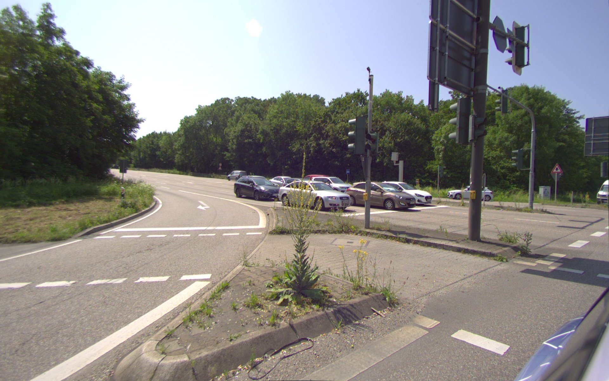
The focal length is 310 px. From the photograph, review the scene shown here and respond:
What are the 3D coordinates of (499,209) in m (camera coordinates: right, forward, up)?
(11.38, 18.04, -1.25)

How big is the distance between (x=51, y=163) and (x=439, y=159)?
3915 centimetres

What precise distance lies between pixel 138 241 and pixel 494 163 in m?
42.8

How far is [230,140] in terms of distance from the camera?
63.4m

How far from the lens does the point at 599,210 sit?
19813mm

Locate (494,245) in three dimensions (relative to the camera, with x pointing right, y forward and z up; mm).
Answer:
(4404, 7154, -1287)

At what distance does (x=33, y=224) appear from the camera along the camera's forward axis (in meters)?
9.68

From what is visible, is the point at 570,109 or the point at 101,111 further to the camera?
the point at 570,109

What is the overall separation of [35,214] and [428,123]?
44908 mm

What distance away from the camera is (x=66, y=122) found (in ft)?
64.0

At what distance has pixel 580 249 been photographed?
24.6 ft

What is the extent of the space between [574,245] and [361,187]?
36.1ft

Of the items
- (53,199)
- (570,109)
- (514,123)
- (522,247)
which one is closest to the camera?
(522,247)

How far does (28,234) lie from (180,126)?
73.0 meters

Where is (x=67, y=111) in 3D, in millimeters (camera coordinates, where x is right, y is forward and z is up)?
(-14017, 18939, 4367)

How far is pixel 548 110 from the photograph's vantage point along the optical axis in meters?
37.7

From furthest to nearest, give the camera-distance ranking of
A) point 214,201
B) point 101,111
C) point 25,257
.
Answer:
point 101,111
point 214,201
point 25,257

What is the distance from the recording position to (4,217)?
10292mm

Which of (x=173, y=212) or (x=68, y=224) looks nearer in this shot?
(x=68, y=224)

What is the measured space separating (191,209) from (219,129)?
5727cm

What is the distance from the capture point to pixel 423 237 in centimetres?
803

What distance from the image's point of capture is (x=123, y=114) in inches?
1033

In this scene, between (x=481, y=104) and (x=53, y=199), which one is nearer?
(x=481, y=104)
